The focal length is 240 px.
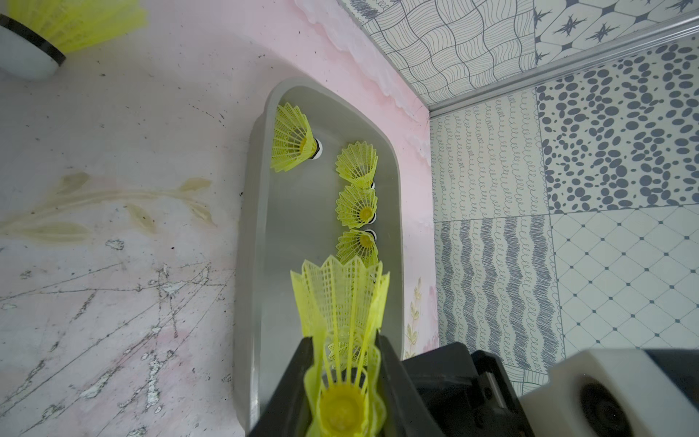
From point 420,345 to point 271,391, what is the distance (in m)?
0.410

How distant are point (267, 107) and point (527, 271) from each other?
70.3 centimetres

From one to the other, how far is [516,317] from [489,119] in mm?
508

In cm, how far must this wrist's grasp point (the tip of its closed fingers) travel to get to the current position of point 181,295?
17.4

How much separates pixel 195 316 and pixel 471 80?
791mm

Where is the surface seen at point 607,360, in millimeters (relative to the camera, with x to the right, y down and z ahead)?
(97, 51, 89)

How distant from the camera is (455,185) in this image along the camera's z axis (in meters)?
0.750

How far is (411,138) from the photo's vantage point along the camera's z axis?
2.038 feet

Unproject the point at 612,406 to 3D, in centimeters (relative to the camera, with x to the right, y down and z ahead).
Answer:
(9.6, 6.5, 8.8)

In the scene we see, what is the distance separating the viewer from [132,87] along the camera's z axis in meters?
0.189

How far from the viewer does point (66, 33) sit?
14.8cm

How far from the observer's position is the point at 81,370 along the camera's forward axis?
0.519 feet

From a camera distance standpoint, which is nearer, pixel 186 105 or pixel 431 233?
pixel 186 105

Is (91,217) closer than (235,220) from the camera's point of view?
Yes

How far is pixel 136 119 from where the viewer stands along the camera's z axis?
0.623 ft

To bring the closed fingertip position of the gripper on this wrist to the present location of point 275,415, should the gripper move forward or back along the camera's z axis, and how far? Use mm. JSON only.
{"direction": "back", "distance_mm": 34}

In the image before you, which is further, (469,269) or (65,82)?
(469,269)

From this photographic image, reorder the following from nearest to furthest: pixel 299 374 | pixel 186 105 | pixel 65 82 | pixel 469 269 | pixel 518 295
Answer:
pixel 299 374
pixel 65 82
pixel 186 105
pixel 518 295
pixel 469 269

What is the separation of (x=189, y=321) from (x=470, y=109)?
83.8cm

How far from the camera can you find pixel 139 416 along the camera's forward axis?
178 millimetres

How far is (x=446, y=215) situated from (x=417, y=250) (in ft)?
0.757

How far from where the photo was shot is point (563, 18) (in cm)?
49.0

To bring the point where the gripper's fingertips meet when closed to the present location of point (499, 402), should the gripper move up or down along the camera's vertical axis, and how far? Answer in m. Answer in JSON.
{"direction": "down", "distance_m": 0.049}

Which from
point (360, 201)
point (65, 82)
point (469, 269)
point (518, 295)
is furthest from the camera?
point (469, 269)

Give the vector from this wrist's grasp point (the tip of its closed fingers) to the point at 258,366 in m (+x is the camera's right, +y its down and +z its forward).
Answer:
(-0.065, 0.059, 0.090)

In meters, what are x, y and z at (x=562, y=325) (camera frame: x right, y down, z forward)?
(0.506, 0.244, 0.565)

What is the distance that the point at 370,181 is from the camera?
368 millimetres
